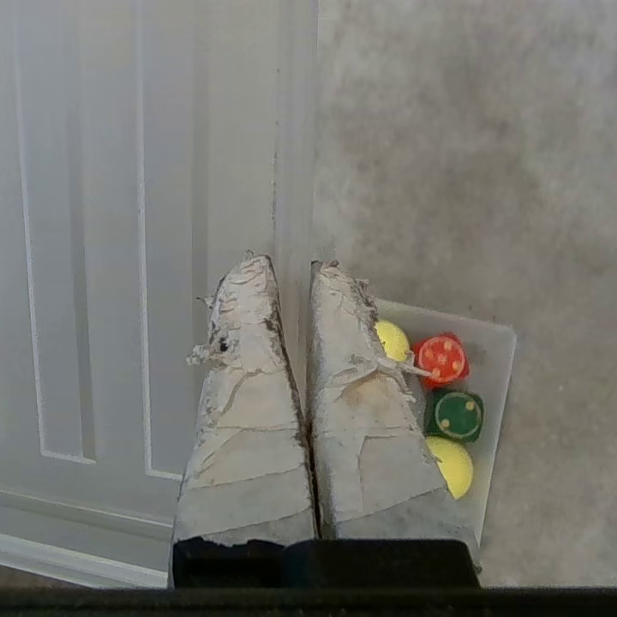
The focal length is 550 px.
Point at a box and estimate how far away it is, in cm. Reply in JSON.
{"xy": [502, 343], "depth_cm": 55.2}
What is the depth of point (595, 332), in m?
0.610
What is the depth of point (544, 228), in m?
0.639
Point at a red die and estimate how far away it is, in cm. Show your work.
Pixel: (441, 358)
Endpoints: (432, 336), (449, 384)
Size in pixels = √((449 - 432)² + (384 - 336)²) = 51 px
Real size ≈ 5.2 cm
Distance from the camera = focal length × real size / size in pixels = 550 × 5.2 / 51 = 56.1 cm
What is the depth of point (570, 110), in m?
0.661
